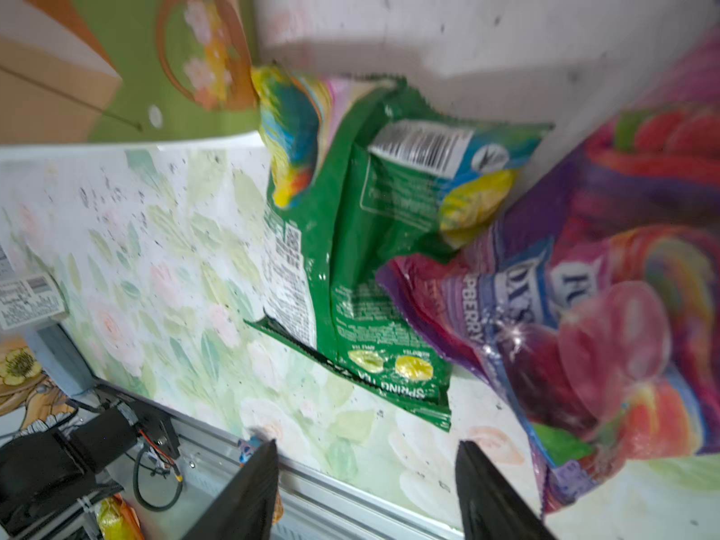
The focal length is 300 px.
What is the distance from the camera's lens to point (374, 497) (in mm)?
234

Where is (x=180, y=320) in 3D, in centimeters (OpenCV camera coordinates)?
(-17.4, 4.6, 29.6)

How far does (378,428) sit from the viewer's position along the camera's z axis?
0.208m

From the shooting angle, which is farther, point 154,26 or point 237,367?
point 237,367

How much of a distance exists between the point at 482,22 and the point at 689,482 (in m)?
0.199

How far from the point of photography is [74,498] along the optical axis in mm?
329

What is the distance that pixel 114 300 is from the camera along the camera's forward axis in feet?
1.176

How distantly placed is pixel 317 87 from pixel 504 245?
3.67 inches

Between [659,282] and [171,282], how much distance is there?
1.064ft

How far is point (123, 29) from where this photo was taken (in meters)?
0.109

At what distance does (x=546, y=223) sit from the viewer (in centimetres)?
9.3

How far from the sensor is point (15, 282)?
1.340 feet

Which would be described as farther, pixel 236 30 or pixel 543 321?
pixel 236 30

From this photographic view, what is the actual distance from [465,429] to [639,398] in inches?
4.28

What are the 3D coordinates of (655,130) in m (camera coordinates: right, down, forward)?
(0.076, -0.033, 0.078)

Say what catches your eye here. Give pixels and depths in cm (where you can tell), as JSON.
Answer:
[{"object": "clear jar", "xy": [8, 303]}, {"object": "green snack", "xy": [363, 262], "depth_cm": 12.5}]

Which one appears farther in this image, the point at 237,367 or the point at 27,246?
the point at 27,246

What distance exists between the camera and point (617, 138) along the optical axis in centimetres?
8.5
